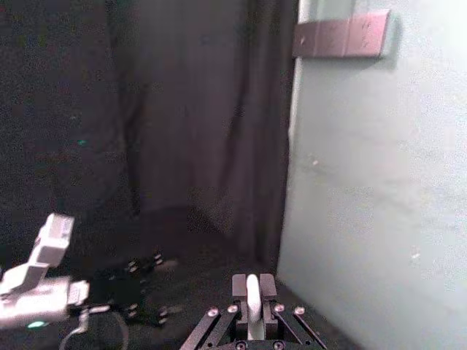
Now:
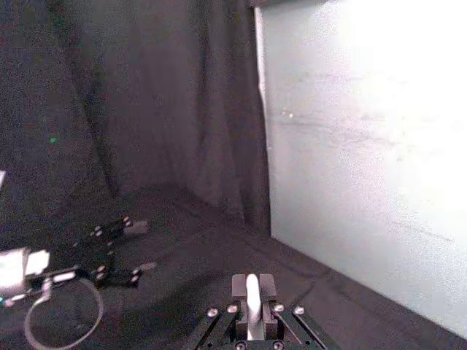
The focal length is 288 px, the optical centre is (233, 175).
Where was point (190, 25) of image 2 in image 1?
[234, 65]
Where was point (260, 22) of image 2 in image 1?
[299, 71]
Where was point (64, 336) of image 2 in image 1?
out of view
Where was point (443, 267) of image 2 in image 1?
[445, 340]
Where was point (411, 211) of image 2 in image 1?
[421, 278]
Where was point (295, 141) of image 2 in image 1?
[315, 187]
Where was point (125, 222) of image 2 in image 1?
[156, 260]
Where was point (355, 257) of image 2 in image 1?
[357, 310]
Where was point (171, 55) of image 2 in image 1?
[212, 90]
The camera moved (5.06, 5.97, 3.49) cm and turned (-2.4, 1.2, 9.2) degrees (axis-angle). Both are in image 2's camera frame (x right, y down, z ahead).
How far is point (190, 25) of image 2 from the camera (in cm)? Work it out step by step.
Match in image 1: (234, 65)
Lens distortion: small
Without the rotation = (234, 65) rotated by (2.4, -1.2, -9.2) degrees = (209, 53)
Shift in y = 53 - 25 = 28 px
Pixels from centre = 53 - 175 = -122 px
Depth = (focal length × move down - pixels from centre × move ahead) / shift = (288 × 5.97 - (-122) × 3.49) / 28 = (1719.36 - (-425.78)) / 28 = 2145.14 / 28 = 76.6 cm
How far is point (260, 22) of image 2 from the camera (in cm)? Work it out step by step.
Match in image 1: (299, 71)
Lens distortion: small
Without the rotation = (299, 71) rotated by (2.4, -1.2, -9.2) degrees = (275, 49)
Shift in y = 49 - 22 = 27 px
Pixels from centre = 49 - 175 = -126 px
Depth = (focal length × move down - pixels from centre × move ahead) / shift = (288 × 5.97 - (-126) × 3.49) / 27 = (1719.36 - (-439.74)) / 27 = 2159.1 / 27 = 80.0 cm
